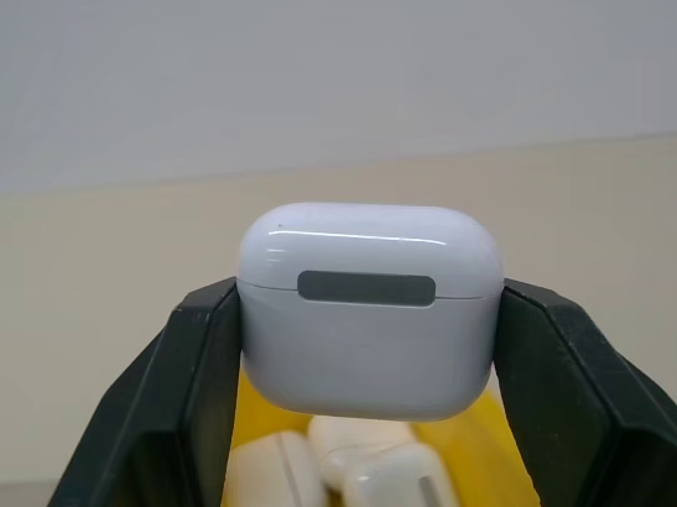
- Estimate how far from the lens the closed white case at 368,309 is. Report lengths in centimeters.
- 8.7 cm
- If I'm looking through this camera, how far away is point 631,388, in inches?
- 2.5 in
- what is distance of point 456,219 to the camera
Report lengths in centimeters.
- 8.8 cm
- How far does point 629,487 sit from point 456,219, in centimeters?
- 4.7 cm
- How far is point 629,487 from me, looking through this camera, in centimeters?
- 6.2 cm
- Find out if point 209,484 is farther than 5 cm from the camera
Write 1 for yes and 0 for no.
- 1
